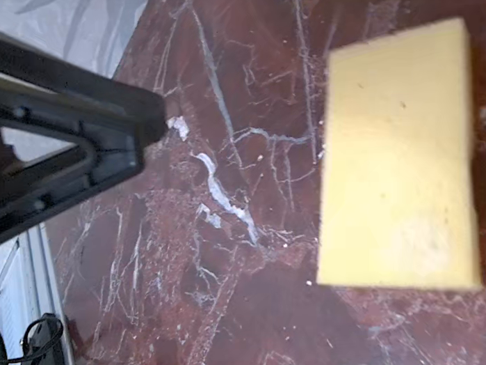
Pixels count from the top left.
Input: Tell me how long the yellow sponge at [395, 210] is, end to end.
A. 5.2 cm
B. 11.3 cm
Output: B
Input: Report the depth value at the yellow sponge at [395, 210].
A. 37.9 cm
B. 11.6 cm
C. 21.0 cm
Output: C
